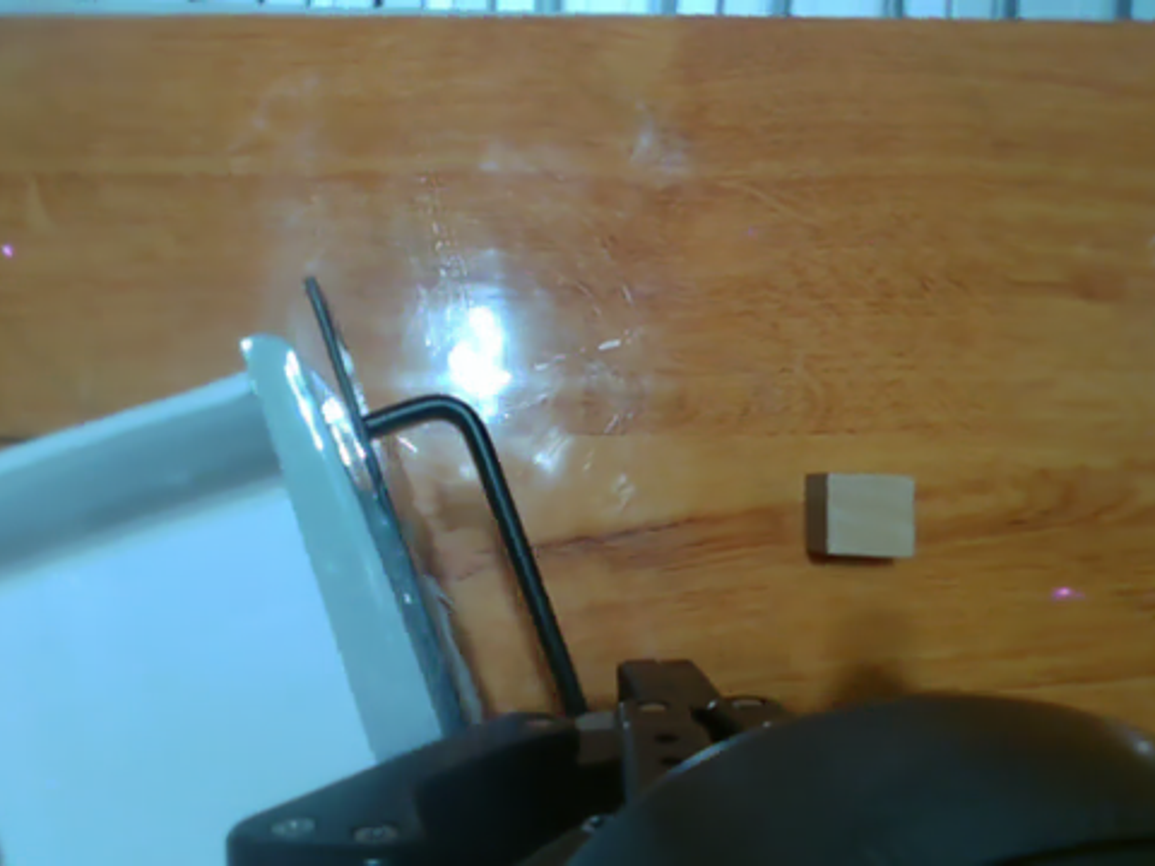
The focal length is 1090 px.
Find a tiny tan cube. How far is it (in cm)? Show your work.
Position in the image: (857, 503)
Endpoints: (860, 475), (860, 556)
Apparent size = 556 - 475 = 81 px
True size: about 2.9 cm
Depth = focal length * true size / apparent size = 1090 * 2.9 / 81 = 39.0 cm
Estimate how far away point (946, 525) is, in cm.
41.6
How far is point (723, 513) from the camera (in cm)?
41.7
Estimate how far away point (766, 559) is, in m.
0.416
